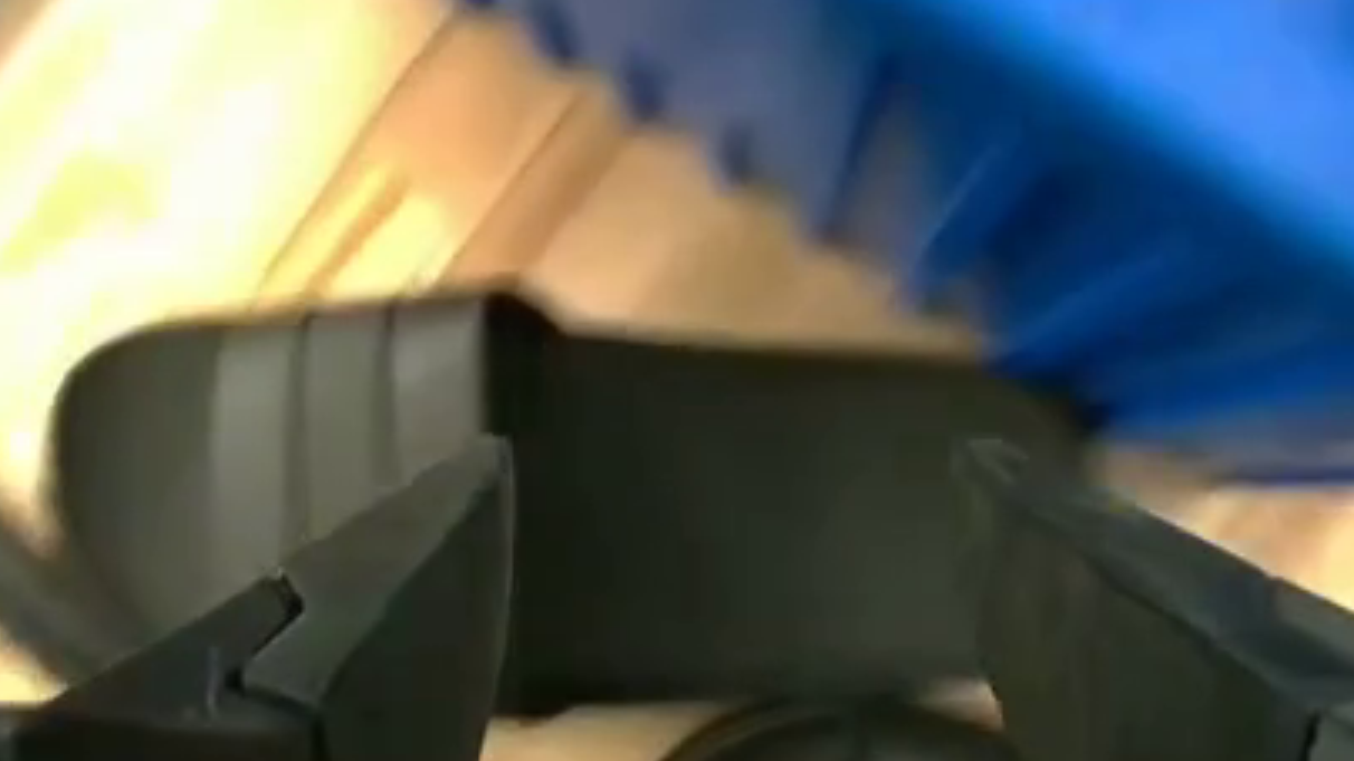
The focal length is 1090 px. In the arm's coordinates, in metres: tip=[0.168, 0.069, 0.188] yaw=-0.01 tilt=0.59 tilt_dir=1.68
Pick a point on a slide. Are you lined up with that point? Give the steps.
Slide: pixel (661, 517)
Spot straight below the gripper: (732, 530)
Error right in the picture: about -0.018 m
Error up in the picture: about 0.004 m
Picture right, in the arm's axes = (cos(yaw), sin(yaw)) = (cos(-0.01), sin(-0.01)) = (1.000, -0.010)
Picture up, in the arm's axes = (-sin(yaw), cos(yaw)) = (0.010, 1.000)
Move = error right * picture right + error up * picture up = -0.018 * (1.000, -0.010) + 0.004 * (0.010, 1.000) = (-0.018, 0.004) m
New position = tip + move = (0.168, 0.069) + (-0.018, 0.004) = (0.150, 0.073) m
Length of the move = sqrt((-0.018)^2 + 0.004^2) = 0.018 m
Lined up (within 0.02 m)? 0.018 < 0.02, so yes
